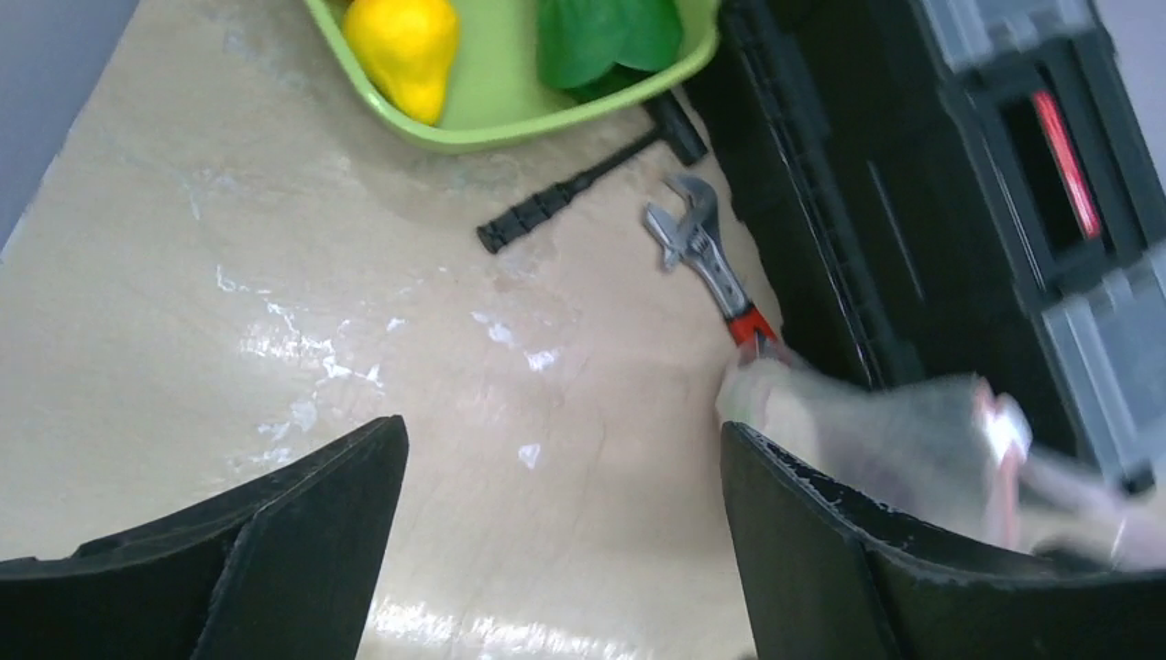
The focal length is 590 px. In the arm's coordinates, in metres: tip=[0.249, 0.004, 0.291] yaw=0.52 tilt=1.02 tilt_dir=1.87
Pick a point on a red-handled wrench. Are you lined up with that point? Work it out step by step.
Red-handled wrench: pixel (690, 237)
Going straight down, the gripper lands at: (441, 420)
Offset right in the image ≈ 0.193 m
Offset up in the image ≈ 0.149 m
Image right, in the arm's axes = (cos(yaw), sin(yaw)) = (cos(0.52), sin(0.52)) = (0.868, 0.497)
Image up, in the arm's axes = (-sin(yaw), cos(yaw)) = (-0.497, 0.868)
Move = offset right * image right + offset up * image up = 0.193 * (0.868, 0.497) + 0.149 * (-0.497, 0.868) = (0.093, 0.225) m
Target = tip + move = (0.249, 0.004) + (0.093, 0.225) = (0.342, 0.229) m
Distance to move = sqrt(0.093^2 + 0.225^2) = 0.243 m
Lined up (within 0.02 m)? 0.243 >= 0.02, so no
